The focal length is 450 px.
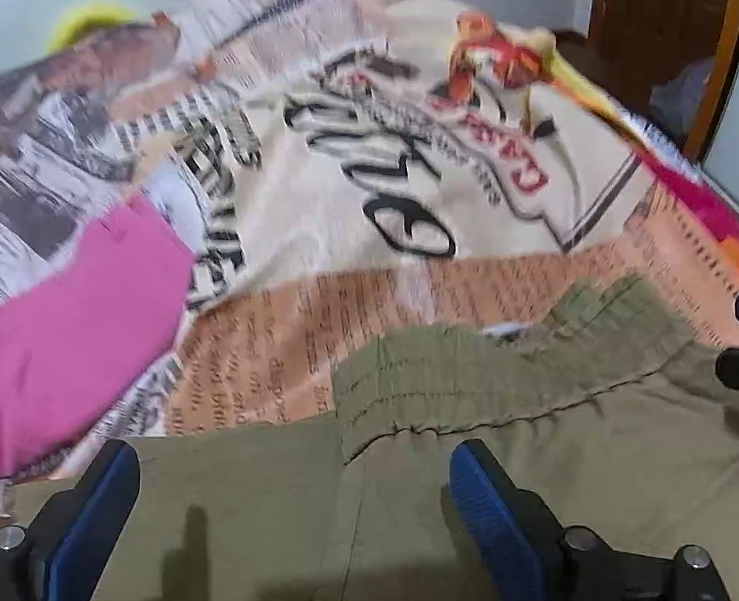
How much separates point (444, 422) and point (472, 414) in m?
0.011

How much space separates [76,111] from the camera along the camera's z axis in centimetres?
41.7

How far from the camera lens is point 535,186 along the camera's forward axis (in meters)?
0.321

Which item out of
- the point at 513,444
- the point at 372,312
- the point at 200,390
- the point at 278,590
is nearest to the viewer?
the point at 278,590

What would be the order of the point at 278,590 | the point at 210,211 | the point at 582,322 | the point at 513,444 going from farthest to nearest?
the point at 210,211 → the point at 582,322 → the point at 513,444 → the point at 278,590

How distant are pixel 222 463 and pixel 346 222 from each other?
150mm

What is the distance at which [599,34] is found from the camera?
5.662ft

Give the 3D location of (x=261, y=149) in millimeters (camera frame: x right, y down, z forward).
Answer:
(-75, -109, 306)

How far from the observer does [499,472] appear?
9.9cm

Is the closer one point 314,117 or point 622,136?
point 314,117

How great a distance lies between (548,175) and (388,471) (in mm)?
277

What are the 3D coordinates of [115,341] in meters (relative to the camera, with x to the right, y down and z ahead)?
(-0.164, 0.025, 0.260)

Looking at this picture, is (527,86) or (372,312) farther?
(527,86)

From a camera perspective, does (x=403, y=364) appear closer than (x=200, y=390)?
Yes

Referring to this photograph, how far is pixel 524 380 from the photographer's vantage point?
163mm

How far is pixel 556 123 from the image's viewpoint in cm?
33.0

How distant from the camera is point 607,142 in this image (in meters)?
0.329

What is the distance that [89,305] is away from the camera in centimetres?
28.7

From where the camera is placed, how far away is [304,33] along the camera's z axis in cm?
46.0

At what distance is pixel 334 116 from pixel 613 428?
282 millimetres

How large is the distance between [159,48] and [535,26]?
1937 millimetres

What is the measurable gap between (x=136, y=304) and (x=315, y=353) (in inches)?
5.19

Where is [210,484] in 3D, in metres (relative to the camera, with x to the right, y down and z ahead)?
(-0.058, 0.069, 0.151)
